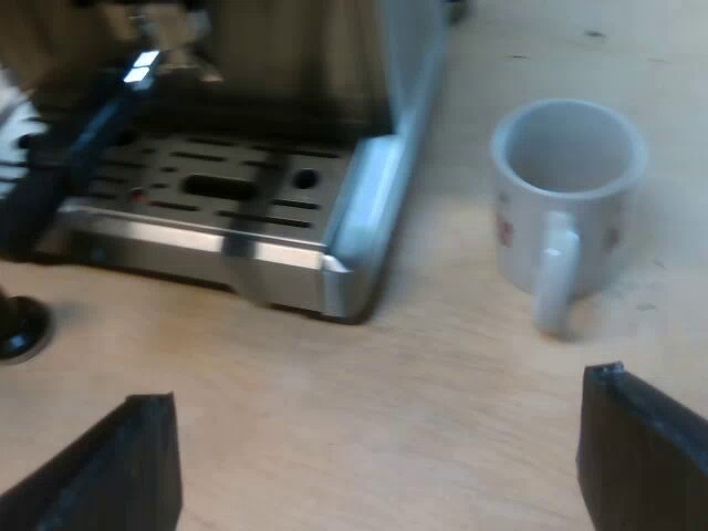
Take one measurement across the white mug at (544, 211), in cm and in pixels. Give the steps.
Actual size ≈ 7.6 cm
Opposite edges: (496, 199), (624, 231)
Apparent size = √((624 - 496)² + (231 - 199)²) = 132 px
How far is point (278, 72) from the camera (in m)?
0.463
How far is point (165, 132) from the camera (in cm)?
49.6
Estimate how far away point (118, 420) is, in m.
0.092
